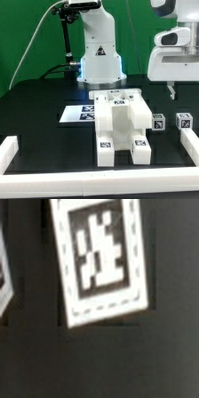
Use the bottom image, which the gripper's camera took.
How far does the spot at pixel (160, 392) lie from the point of view of this shot in inches? No need to be exact. Leave out the unit.
Answer: 6
what is distance between the spot at pixel (159, 276) and the spot at pixel (46, 347)
I need it in inches. No need to be exact. Leave out the unit.
Answer: 2
In the actual world, the spot at pixel (134, 317) is how far from the spot at pixel (160, 392) in inches? No need to be exact. Leave out the unit.
Answer: 1
Can you tell how far the spot at pixel (46, 347) is from the camera in inches? No need to be exact. Leave out the unit.
Answer: 6
I want to know how far the spot at pixel (159, 276) is from the camera. I need it in inches. No need to be exact. Leave out the unit.
Answer: 6
From this vantage point, how far off is the spot at pixel (134, 317) in inches? No need to be exact. Leave out the unit.
Answer: 6
Quick one: depth of the spot at pixel (187, 351) in inches? No need to be exact. Leave out the unit.
Answer: 6
